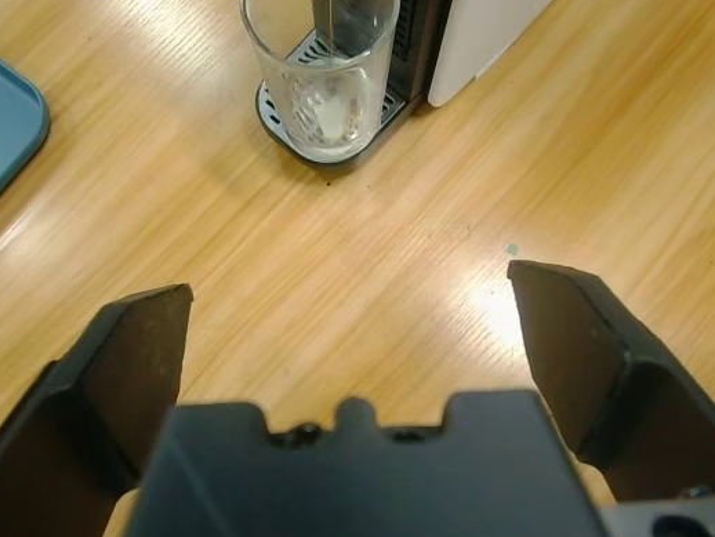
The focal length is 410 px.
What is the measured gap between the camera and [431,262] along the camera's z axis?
0.282 m

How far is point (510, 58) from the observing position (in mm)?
325

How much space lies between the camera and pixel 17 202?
0.942ft

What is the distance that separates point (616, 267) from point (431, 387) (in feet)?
0.494

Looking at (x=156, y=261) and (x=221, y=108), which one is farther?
(x=221, y=108)

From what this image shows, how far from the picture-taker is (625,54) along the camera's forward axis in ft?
1.075

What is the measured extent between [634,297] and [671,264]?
37mm

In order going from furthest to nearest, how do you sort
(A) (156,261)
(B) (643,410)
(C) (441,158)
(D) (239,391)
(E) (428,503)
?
(C) (441,158), (A) (156,261), (D) (239,391), (B) (643,410), (E) (428,503)

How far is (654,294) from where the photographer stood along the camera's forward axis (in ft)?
0.917

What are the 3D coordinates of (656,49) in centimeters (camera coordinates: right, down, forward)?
(22.5, -16.5, 33.0)

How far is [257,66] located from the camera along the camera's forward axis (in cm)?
31.9

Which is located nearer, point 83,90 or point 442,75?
point 442,75

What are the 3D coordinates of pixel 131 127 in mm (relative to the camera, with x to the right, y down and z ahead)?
(-163, -101, 304)

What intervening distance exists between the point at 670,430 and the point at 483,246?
223mm

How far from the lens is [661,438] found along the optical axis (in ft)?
0.234

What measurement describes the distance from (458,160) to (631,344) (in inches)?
9.63

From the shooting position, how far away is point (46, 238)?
0.921ft
